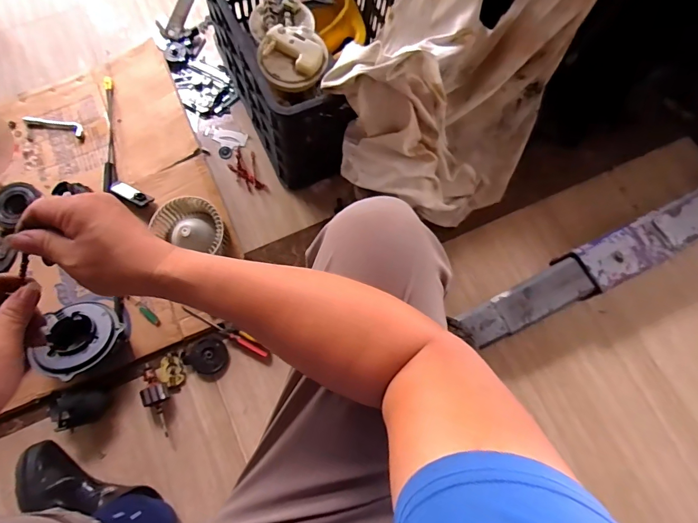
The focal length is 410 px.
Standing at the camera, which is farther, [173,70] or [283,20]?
[173,70]

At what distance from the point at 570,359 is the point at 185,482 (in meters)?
0.77

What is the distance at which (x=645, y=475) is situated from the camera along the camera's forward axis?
806 mm

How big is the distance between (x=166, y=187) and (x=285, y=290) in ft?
2.17

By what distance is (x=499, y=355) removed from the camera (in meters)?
0.85

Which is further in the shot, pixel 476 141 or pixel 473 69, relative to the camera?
pixel 476 141

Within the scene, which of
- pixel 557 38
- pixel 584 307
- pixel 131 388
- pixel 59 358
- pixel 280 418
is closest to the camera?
pixel 280 418

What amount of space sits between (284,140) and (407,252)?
457 mm

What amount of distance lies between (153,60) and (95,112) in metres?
0.19

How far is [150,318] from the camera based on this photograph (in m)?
0.77

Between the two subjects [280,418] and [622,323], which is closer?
[280,418]

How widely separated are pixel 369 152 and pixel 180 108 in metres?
0.50

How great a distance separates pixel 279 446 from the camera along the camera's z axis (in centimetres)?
41.4

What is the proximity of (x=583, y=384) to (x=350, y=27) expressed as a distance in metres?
0.93

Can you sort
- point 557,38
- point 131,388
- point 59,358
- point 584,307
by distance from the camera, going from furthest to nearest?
point 584,307, point 557,38, point 131,388, point 59,358

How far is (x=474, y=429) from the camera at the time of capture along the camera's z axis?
0.24 m

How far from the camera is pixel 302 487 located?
397 millimetres

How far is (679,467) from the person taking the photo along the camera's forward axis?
825 mm

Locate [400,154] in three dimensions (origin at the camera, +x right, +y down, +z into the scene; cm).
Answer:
(8.3, -17.8, 69.6)

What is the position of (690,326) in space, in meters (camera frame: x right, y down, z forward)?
(0.689, 0.133, 0.919)

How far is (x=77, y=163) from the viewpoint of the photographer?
2.891ft

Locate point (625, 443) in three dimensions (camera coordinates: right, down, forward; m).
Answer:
(0.509, 0.339, 0.825)

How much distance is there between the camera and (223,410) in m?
0.75
